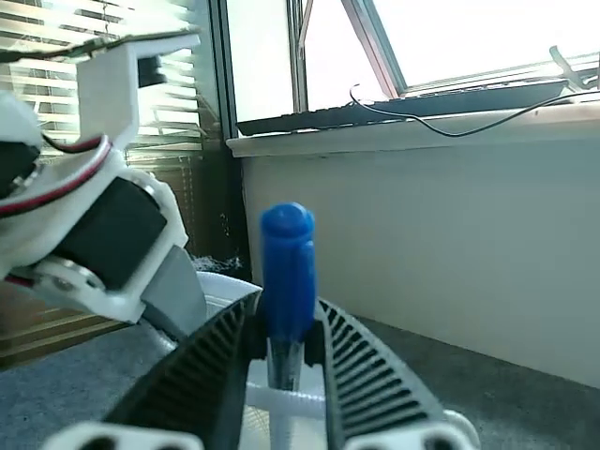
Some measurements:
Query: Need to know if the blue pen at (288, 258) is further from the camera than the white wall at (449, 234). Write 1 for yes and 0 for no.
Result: 0
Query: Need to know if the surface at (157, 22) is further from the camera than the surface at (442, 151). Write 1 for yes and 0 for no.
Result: 1
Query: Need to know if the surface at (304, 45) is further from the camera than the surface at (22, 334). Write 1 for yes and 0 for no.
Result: 1
